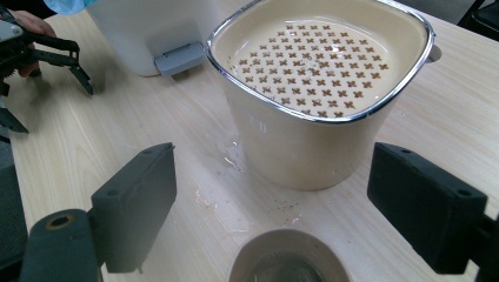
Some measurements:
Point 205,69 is 0 cm above the table.
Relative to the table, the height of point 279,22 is 11 cm.
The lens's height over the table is 25 cm.
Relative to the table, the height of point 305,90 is 10 cm.
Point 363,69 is 10 cm above the table.
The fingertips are 15 cm off the table.
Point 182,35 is 5 cm above the table.
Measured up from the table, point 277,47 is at 10 cm.
